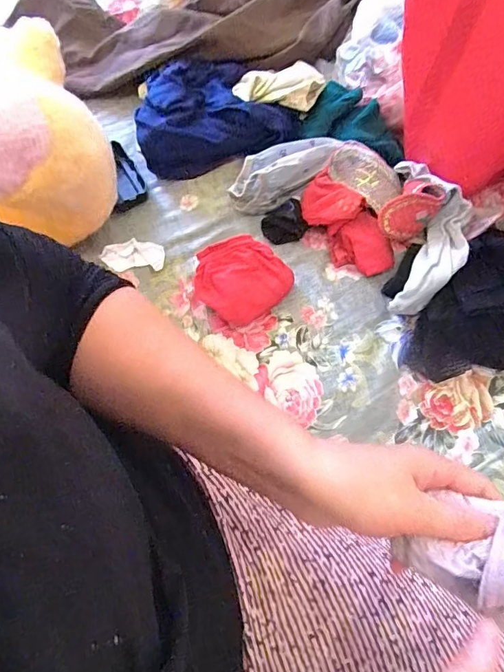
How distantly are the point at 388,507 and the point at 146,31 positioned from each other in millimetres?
714

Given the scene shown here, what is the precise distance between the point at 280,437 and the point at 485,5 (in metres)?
0.396

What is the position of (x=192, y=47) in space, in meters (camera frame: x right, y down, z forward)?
(-0.078, -0.381, 0.607)

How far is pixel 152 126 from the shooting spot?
576mm

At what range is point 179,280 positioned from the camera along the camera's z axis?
21.77 inches

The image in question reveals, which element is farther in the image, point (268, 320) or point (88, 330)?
point (268, 320)

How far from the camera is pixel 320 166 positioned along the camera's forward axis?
0.547m

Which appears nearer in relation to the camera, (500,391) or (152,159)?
(500,391)

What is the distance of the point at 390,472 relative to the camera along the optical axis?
10.28 inches

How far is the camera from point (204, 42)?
608 mm

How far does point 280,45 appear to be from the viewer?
0.621 m

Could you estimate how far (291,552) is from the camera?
14.36 inches

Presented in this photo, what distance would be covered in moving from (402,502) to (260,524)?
16.1cm

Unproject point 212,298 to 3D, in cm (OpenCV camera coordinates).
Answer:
(-4.3, -4.2, 50.3)

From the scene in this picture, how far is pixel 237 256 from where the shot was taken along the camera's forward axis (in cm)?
51.0

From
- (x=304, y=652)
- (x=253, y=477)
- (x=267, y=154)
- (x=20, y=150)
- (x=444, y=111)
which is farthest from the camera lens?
(x=267, y=154)

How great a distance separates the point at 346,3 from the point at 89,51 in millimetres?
383

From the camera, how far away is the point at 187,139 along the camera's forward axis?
22.77 inches

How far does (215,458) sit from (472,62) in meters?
0.427

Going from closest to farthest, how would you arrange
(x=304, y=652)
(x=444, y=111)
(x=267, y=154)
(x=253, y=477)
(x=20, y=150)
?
(x=253, y=477) < (x=304, y=652) < (x=20, y=150) < (x=444, y=111) < (x=267, y=154)

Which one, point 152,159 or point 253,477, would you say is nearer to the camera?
point 253,477

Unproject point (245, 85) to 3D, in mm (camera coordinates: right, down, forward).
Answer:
(-8, -322, 587)

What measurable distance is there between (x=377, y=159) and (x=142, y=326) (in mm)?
387
